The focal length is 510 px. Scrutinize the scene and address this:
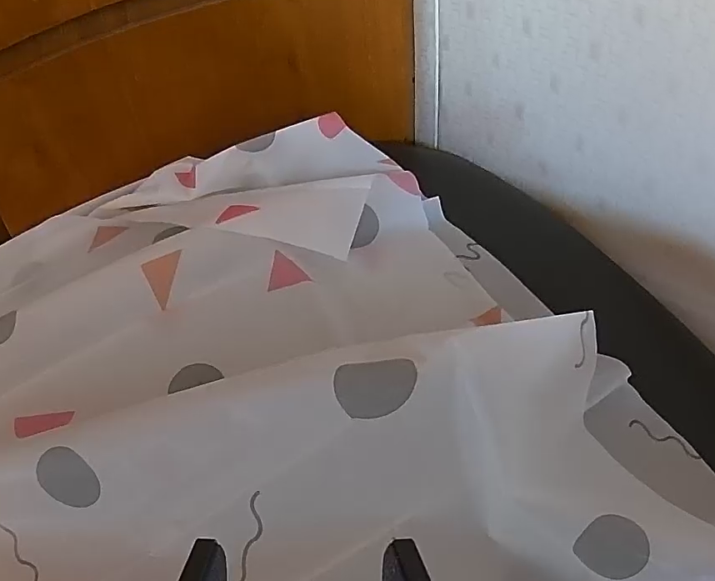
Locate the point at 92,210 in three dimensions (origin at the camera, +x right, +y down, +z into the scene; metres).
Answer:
(-0.200, -0.071, 0.357)

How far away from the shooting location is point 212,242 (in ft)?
0.97

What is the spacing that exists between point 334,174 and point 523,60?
189 millimetres

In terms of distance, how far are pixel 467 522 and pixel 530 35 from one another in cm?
35.0

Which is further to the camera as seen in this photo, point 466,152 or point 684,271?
point 466,152

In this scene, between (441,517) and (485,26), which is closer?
(441,517)

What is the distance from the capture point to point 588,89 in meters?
0.33

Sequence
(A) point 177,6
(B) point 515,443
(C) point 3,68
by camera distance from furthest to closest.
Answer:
1. (A) point 177,6
2. (C) point 3,68
3. (B) point 515,443

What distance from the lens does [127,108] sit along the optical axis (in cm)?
34.7

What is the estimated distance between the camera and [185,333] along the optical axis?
275 mm

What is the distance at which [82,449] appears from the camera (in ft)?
0.60

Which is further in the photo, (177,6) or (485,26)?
(485,26)

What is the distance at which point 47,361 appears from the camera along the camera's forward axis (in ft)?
0.83

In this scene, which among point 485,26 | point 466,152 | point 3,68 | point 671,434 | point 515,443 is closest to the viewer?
point 515,443

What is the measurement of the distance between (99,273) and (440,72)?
13.99 inches

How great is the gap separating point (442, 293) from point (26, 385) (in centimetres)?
25.0

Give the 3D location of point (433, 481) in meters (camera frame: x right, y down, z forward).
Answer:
(0.031, 0.074, 0.190)

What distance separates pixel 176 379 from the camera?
0.26m

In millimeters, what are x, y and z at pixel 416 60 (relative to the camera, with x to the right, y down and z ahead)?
(61, -231, 471)

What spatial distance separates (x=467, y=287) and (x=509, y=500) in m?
0.15

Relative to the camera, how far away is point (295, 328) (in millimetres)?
280

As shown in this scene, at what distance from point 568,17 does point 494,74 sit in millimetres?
98

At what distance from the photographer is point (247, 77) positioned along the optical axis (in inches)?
15.33
